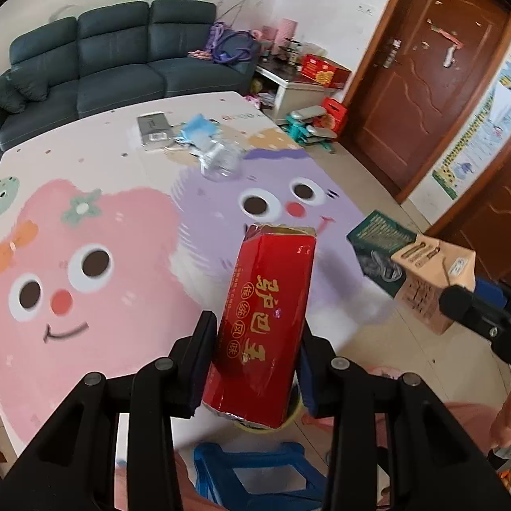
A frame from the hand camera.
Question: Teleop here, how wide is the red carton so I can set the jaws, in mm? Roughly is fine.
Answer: 36 mm

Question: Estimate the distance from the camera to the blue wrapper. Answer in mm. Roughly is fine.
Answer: 406 mm

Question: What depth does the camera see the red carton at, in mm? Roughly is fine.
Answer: 100 mm

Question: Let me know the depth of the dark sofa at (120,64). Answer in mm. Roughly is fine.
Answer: 1281 mm

